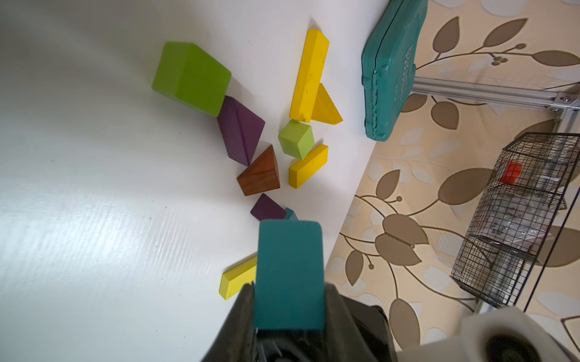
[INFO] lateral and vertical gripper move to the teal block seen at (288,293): left by 0 mm / up by 13 mm
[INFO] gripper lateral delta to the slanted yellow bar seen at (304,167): right by 23 mm
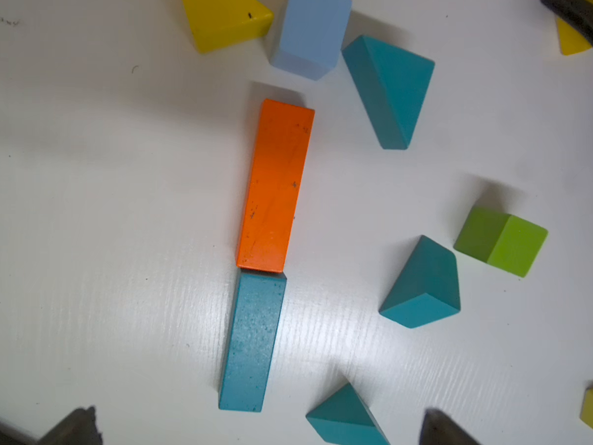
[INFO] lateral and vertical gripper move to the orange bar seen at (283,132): right by 14 mm / up by 56 mm
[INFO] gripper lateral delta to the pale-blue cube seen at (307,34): right by 23 mm
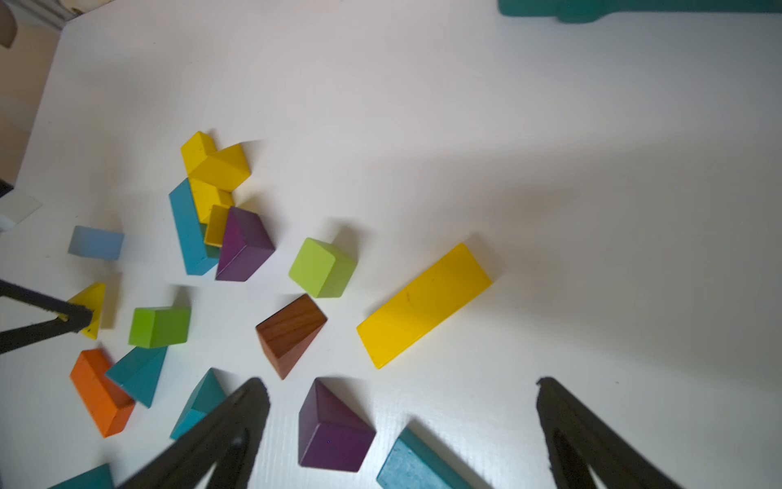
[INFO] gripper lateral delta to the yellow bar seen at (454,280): right by 35 mm
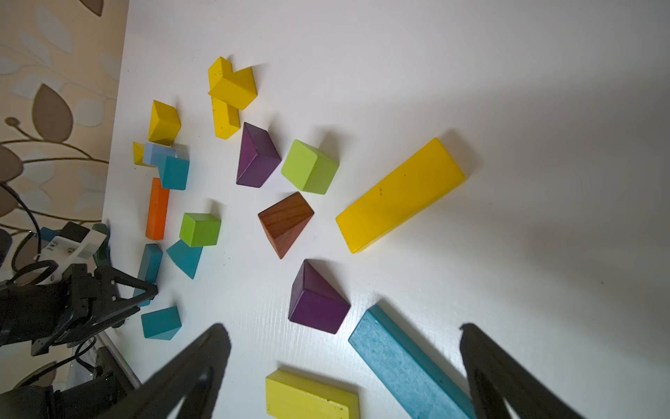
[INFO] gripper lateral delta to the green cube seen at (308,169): left by 26 mm
